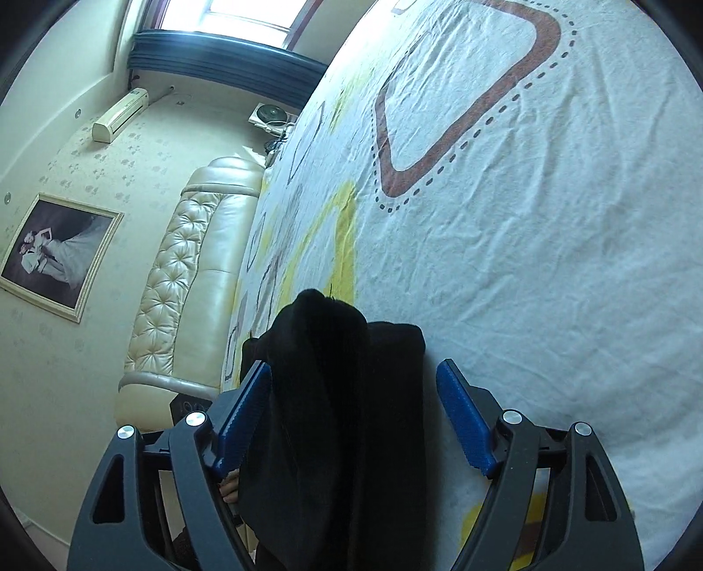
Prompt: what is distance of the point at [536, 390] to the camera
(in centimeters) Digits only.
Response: 7.6

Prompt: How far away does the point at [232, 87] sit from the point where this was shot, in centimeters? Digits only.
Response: 200.3

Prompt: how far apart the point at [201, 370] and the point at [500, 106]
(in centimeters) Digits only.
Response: 128.6

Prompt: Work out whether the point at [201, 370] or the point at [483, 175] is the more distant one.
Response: point at [201, 370]

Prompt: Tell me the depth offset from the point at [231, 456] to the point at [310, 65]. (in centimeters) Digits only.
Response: 186.5

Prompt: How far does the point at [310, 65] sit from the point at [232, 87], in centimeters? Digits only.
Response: 87.0

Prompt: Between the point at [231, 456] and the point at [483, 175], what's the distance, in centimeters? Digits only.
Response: 16.0

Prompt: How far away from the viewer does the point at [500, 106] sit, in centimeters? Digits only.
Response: 10.7

